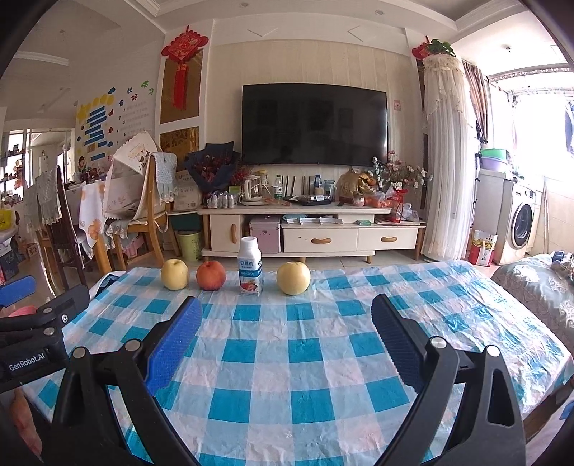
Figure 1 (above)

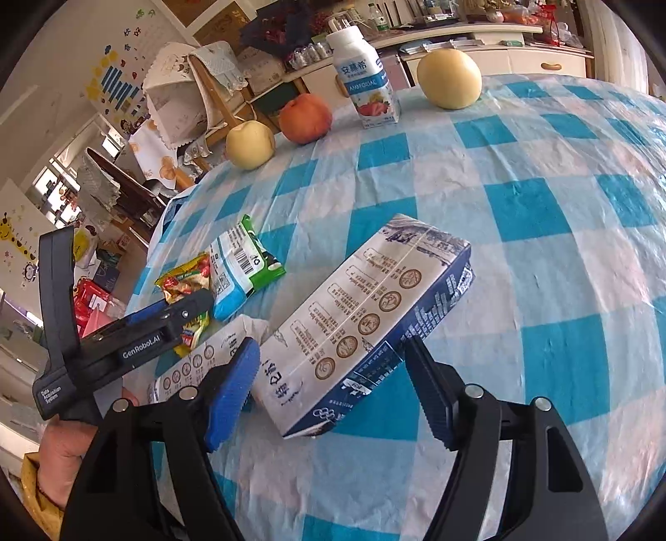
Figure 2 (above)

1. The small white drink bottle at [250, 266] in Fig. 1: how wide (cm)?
Roughly 5.1 cm.
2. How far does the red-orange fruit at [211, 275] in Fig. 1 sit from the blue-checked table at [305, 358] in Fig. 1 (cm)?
My estimate is 29.9 cm.
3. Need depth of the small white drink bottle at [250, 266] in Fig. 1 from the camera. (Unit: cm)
47.7 cm from the camera.
